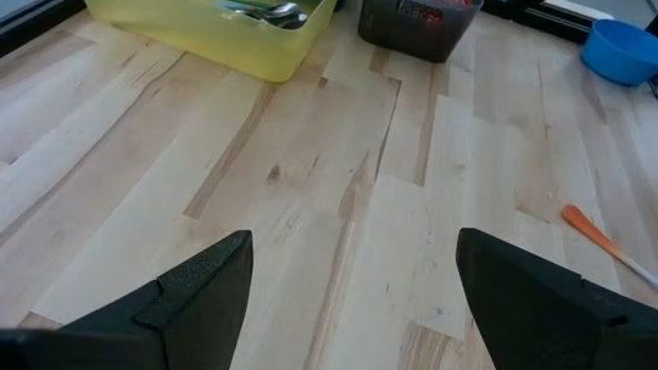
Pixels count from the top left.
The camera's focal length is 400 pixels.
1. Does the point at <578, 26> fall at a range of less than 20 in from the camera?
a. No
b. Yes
a. No
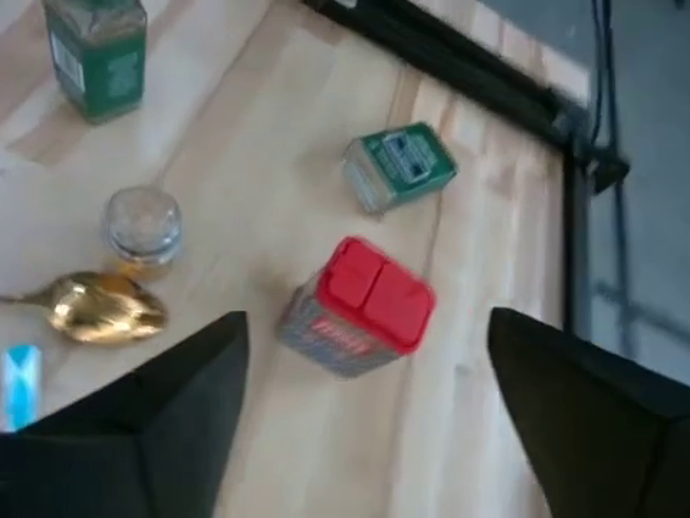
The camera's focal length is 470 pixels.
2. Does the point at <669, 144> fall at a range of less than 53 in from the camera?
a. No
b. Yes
a. No
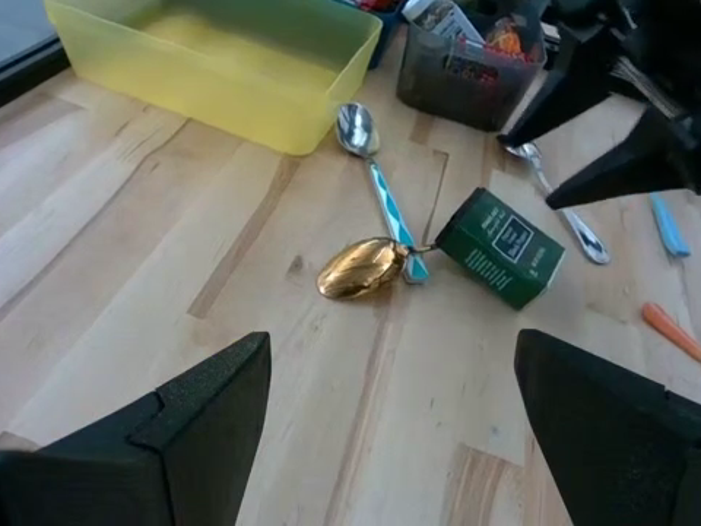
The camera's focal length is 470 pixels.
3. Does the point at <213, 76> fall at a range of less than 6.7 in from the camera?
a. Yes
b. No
b. No
